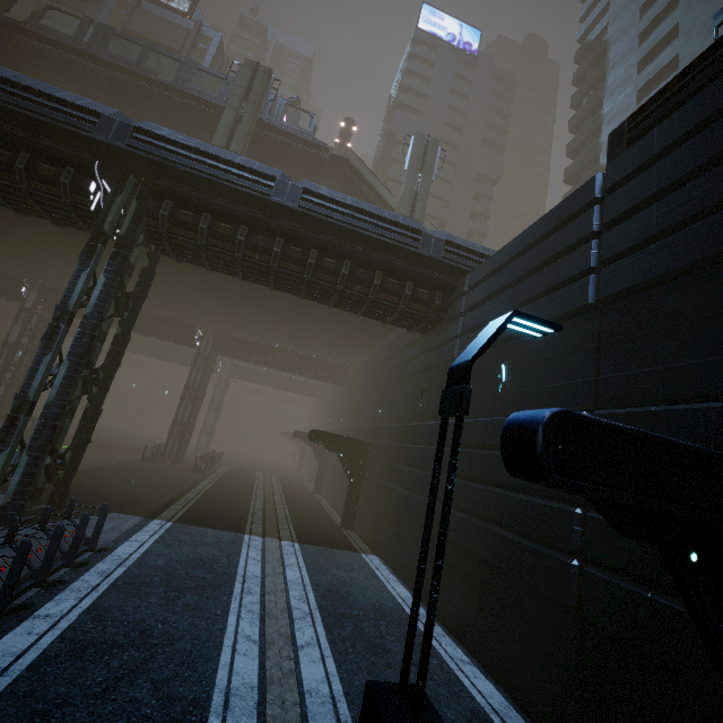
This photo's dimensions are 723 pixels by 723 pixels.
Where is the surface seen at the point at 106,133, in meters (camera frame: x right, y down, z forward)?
(-8.63, -7.71, 12.24)

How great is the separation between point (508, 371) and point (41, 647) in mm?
11447

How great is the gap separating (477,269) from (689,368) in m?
8.75

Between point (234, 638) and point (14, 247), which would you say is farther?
point (14, 247)

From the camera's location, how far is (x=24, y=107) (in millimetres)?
11789

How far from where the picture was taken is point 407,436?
52.6ft

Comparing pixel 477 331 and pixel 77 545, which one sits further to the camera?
pixel 477 331

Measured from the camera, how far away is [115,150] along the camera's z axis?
39.7ft

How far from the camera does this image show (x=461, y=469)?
11.1 metres

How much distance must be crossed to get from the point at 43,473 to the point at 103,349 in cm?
3614

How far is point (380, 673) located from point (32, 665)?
234 inches

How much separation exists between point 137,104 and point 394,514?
34887mm

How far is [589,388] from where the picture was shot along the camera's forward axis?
7.65m

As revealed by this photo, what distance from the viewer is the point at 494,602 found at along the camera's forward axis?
28.3 feet

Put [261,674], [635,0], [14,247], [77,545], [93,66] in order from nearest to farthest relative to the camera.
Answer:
[261,674], [77,545], [14,247], [93,66], [635,0]

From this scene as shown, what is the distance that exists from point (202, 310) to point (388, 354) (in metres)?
15.0

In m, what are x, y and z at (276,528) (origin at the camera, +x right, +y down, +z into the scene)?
(-3.99, 7.80, 16.92)

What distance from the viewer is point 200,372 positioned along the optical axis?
102 ft

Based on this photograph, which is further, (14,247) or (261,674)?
(14,247)

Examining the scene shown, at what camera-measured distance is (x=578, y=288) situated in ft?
27.6

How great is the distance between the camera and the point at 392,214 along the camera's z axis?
1509 centimetres

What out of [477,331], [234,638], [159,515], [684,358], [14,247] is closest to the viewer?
[684,358]

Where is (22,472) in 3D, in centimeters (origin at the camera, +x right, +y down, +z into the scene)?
(-1004, 329, 1070)
